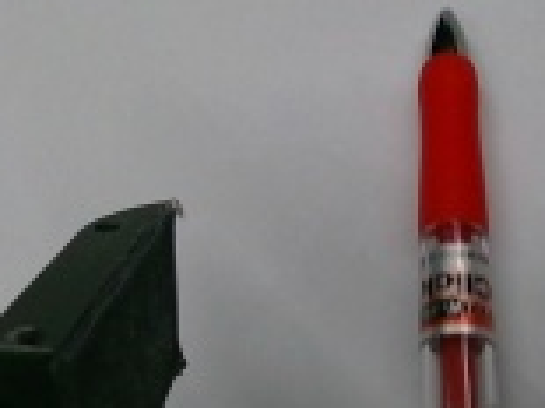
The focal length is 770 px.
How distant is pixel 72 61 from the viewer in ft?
0.556

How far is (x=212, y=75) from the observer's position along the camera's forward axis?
0.534 feet

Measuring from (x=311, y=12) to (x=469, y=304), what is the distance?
0.082 meters

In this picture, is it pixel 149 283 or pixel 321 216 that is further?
pixel 321 216

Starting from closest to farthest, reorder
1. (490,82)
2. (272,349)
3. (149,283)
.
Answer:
1. (149,283)
2. (272,349)
3. (490,82)

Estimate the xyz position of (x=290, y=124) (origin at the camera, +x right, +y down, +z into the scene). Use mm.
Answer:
(4, -16, 153)

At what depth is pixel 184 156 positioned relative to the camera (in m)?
0.151

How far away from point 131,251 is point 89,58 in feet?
0.323

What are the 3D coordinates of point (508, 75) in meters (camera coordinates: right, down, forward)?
(0.049, -0.026, 0.154)

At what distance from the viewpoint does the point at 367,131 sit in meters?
0.150

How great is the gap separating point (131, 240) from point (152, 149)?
7.2cm

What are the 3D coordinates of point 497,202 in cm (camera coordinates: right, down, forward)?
(4.1, 0.0, 13.7)

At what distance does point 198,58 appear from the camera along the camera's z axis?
166mm

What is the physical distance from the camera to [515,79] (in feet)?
0.501

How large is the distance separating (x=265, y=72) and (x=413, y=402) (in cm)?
7.6

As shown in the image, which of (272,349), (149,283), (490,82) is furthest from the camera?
(490,82)

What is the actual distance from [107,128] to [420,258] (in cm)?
7.1

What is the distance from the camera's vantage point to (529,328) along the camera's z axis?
12.3 cm

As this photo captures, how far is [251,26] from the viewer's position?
0.169m

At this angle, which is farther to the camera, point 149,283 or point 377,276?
point 377,276

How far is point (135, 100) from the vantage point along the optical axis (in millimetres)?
161
